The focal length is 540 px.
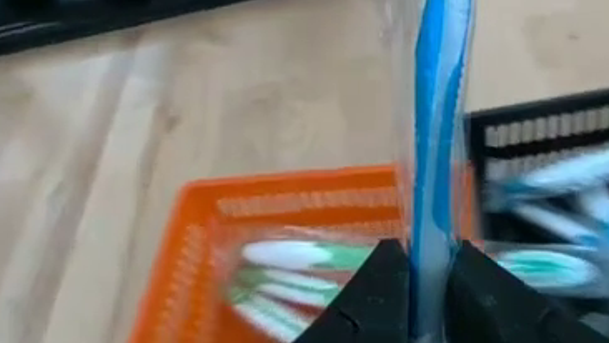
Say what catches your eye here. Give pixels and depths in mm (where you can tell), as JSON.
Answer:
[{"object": "orange basket", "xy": [192, 267], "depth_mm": 285}, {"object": "clear wrapper", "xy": [446, 65]}]

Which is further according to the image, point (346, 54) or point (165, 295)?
point (346, 54)

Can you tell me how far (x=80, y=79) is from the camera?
50.2 centimetres

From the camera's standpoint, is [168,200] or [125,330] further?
[168,200]

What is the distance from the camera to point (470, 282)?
0.080 metres

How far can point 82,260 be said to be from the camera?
0.362 m

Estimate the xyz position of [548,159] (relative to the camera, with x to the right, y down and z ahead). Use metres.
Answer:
(0.134, -0.007, 0.282)

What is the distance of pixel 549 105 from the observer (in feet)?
0.876

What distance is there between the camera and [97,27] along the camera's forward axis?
0.543m

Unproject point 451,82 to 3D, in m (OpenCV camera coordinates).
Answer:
(0.022, -0.014, 0.080)

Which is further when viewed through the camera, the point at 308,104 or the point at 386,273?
the point at 308,104

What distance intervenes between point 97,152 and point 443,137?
39.1 centimetres

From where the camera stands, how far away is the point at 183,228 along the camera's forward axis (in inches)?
11.35

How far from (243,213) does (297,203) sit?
0.102 ft

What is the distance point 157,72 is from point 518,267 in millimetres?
374

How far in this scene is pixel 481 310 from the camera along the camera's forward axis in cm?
7.1

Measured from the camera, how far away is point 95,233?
37.4cm

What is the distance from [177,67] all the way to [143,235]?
0.570 feet
